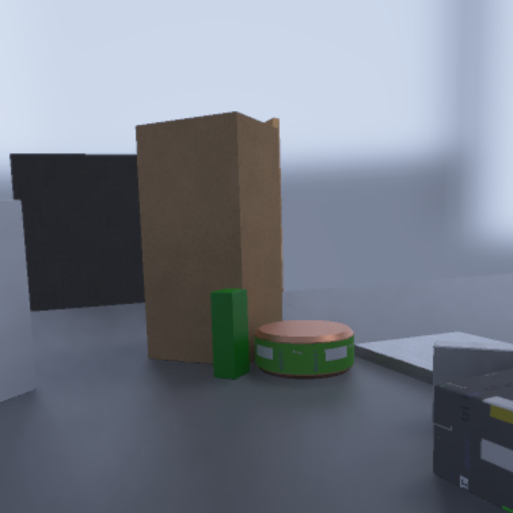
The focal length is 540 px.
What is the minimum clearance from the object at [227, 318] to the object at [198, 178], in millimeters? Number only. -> 13
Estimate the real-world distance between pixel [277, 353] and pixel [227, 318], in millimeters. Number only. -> 50
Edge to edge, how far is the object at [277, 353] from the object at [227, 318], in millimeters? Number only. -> 7
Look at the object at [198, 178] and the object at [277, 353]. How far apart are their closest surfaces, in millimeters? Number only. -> 6
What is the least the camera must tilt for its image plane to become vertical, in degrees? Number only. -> 3
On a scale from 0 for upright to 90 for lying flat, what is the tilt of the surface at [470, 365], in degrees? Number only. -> 0
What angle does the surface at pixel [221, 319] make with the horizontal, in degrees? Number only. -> 90
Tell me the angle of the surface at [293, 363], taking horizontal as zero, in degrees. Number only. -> 90
